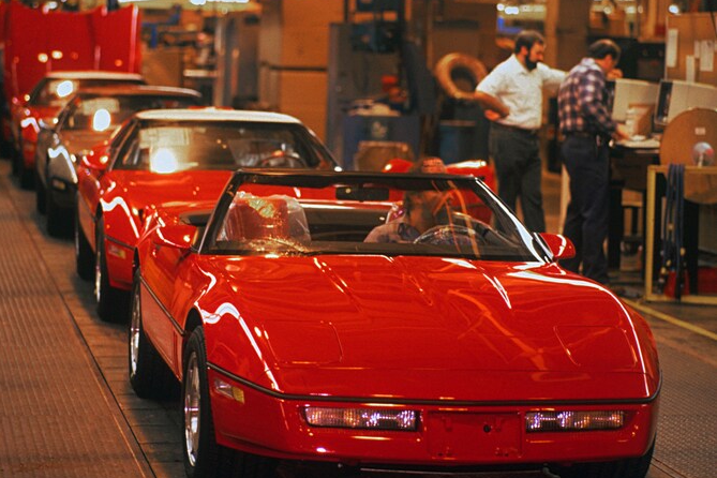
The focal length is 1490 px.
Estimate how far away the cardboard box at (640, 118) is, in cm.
1524.2
